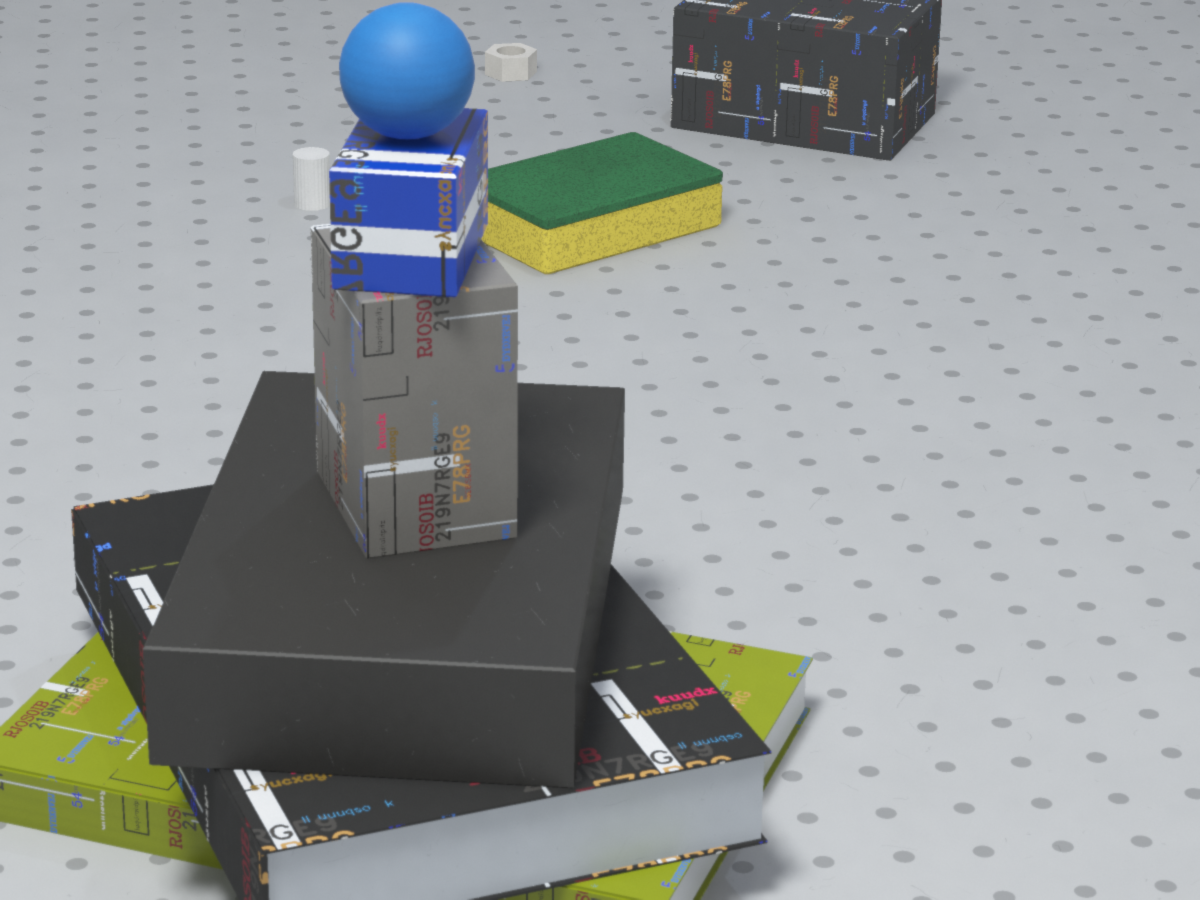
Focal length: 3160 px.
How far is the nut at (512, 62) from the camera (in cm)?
173.5
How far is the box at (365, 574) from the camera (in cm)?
106.3
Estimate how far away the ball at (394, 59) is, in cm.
98.3
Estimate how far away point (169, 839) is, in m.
1.046
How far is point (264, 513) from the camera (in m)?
1.058
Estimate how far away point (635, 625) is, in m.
1.080
